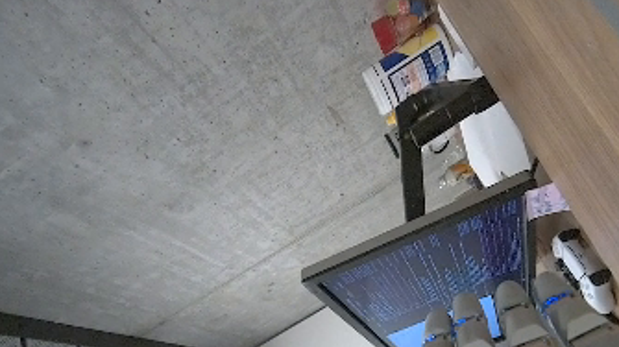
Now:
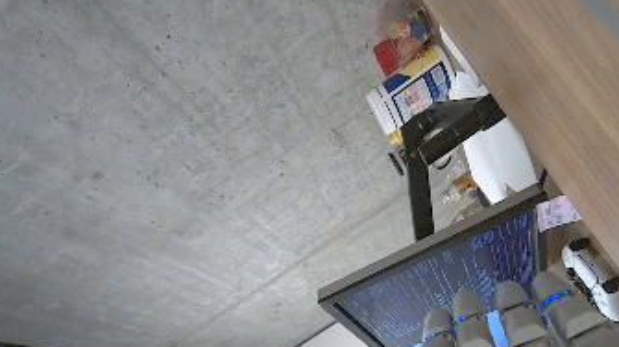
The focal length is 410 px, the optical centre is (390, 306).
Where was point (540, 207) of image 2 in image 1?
[529, 194]
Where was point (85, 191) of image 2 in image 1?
[73, 158]
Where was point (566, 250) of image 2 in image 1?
[556, 240]
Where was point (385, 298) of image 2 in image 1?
[370, 280]
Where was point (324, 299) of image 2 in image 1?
[308, 279]
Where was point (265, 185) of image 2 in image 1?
[258, 162]
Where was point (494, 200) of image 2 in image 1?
[486, 185]
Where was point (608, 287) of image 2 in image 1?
[595, 279]
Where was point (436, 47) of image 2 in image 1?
[436, 25]
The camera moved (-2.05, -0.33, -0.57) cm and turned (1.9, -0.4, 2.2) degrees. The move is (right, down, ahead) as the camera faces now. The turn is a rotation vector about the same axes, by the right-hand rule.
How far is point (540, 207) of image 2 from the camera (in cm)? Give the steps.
In image 1: (529, 194)
Lens distortion: small, but non-square pixels can throw off triangulation
Estimated depth ≈ 60.9 cm
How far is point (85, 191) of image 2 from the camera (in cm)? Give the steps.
In image 1: (73, 158)
Lens distortion: small, but non-square pixels can throw off triangulation
Estimated depth ≈ 108.2 cm
